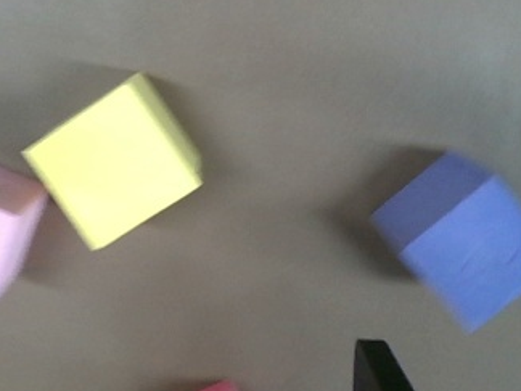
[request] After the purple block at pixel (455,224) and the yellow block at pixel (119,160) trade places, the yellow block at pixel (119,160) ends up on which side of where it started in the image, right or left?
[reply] right
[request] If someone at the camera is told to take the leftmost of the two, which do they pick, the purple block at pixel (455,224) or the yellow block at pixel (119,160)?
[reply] the yellow block
